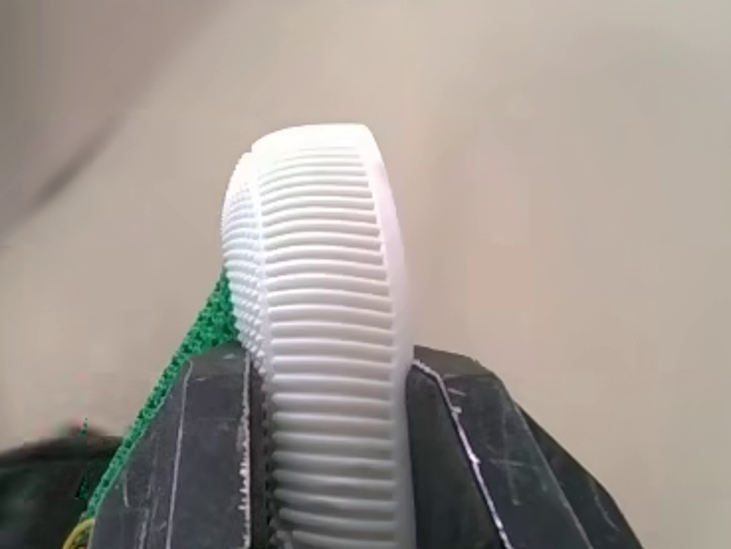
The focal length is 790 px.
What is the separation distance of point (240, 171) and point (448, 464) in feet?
0.154

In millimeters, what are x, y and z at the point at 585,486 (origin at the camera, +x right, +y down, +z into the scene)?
(19, 18, 68)

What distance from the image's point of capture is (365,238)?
0.088 metres

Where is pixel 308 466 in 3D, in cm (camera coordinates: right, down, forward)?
(-0.6, 1.9, 7.8)

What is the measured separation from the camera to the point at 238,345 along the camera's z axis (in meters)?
0.085

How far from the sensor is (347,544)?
0.076m

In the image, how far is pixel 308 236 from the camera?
0.287 ft

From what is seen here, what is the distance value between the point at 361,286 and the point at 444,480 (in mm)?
24

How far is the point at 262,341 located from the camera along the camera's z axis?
0.269ft

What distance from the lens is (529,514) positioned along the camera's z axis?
64mm

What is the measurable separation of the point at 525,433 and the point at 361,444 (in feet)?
0.054

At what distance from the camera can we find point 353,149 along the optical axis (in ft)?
0.313

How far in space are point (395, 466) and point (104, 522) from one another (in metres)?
0.030

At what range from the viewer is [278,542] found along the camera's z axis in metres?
0.075

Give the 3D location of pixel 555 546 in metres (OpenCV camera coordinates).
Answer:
(0.015, 0.022, 0.062)

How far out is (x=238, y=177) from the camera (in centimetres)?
9.7
